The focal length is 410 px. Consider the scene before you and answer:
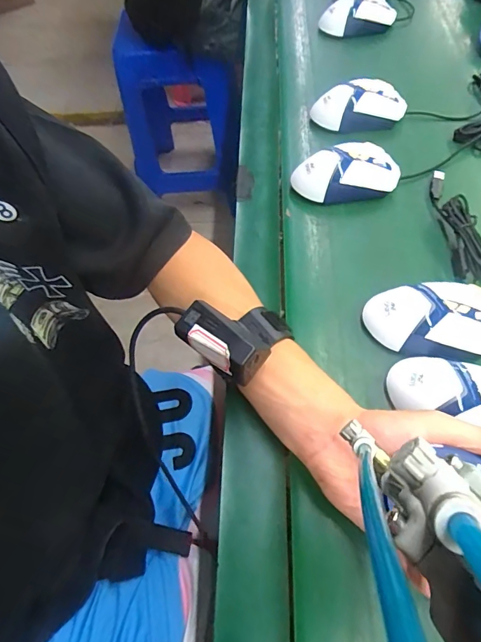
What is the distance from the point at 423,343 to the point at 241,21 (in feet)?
3.40

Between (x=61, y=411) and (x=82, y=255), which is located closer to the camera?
(x=82, y=255)

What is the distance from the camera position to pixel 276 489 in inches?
12.80

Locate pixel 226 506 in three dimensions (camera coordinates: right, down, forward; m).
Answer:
(-0.010, 0.144, 0.320)

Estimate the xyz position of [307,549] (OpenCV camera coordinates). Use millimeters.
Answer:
(51, 170, 305)

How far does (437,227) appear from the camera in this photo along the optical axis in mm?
460

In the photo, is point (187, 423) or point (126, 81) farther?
point (126, 81)

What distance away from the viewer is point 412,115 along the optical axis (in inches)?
22.29

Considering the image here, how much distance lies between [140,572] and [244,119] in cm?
57.3

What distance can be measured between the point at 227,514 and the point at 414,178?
0.44 meters

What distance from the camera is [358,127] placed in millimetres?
544

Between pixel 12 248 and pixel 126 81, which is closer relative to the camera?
pixel 12 248

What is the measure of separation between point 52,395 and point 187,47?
1.20 m

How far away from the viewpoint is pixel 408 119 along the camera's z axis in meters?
0.57

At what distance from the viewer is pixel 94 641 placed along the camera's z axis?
0.41 metres

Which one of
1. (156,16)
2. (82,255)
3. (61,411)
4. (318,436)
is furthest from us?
(156,16)

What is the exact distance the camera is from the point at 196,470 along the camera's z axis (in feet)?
1.70

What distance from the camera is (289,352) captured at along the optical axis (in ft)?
1.05

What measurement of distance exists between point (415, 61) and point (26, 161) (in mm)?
684

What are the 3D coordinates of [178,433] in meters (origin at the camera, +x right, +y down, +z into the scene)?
(-0.078, 0.142, 0.521)

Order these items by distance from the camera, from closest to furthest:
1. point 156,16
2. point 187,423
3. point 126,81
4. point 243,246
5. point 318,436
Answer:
point 318,436, point 243,246, point 187,423, point 156,16, point 126,81

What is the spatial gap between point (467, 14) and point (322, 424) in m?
0.86

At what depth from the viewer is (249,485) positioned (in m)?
0.33
